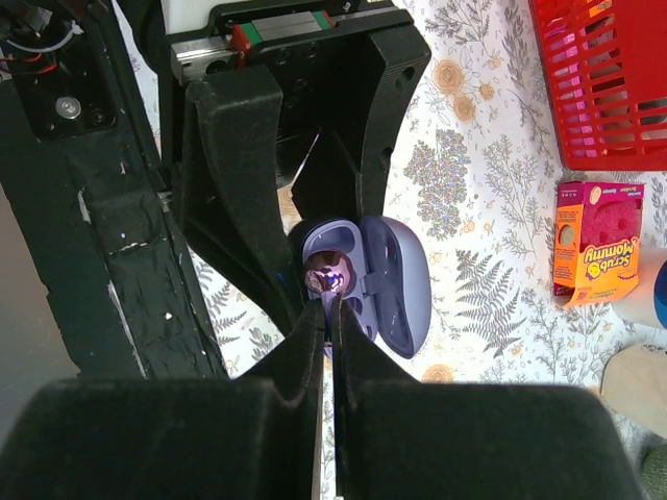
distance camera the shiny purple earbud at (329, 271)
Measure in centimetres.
I'd say 14.3 centimetres.
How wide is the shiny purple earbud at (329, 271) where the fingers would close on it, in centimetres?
Somewhere near 1.8 centimetres.
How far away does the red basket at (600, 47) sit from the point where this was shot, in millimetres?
Roughly 431 millimetres from the viewpoint.
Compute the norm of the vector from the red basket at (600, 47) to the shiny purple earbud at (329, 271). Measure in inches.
About 18.3 inches.
